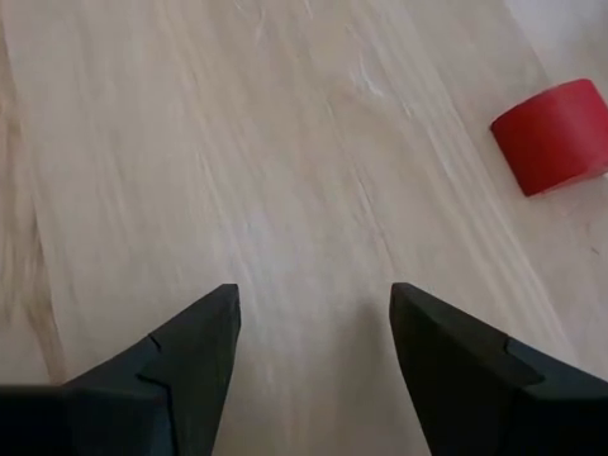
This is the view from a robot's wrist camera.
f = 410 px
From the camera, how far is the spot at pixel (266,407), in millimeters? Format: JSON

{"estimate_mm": 99}

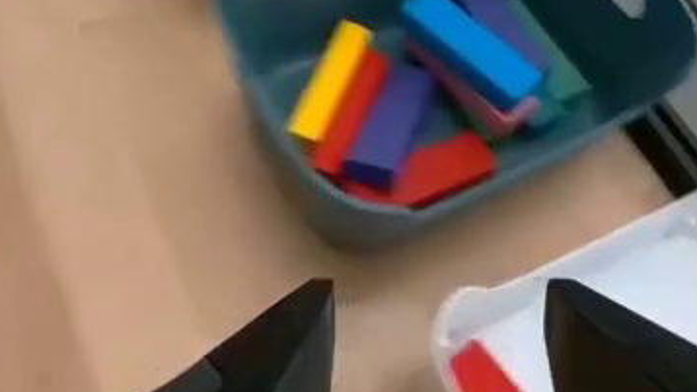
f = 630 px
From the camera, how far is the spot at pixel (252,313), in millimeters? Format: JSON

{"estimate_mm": 282}

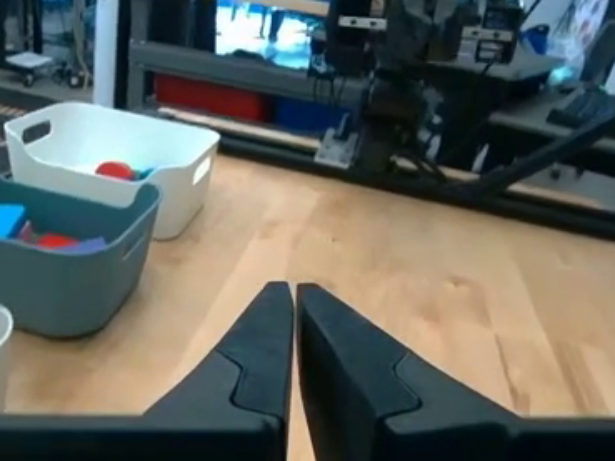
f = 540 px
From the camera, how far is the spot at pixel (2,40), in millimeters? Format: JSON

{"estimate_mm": 3966}

